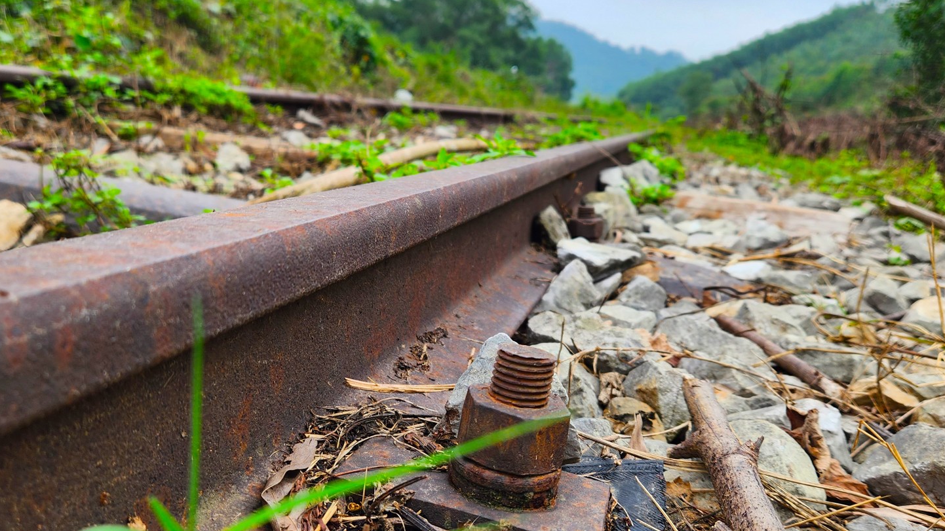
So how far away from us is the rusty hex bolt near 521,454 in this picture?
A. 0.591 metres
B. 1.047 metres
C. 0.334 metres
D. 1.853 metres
C
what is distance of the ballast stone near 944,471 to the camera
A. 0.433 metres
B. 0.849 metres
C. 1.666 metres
A
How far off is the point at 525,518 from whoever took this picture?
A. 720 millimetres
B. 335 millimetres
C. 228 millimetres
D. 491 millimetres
B
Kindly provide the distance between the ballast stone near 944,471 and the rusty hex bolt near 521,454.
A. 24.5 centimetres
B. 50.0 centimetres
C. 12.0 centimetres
A
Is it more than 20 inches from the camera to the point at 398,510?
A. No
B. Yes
A
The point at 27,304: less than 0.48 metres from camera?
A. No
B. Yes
B
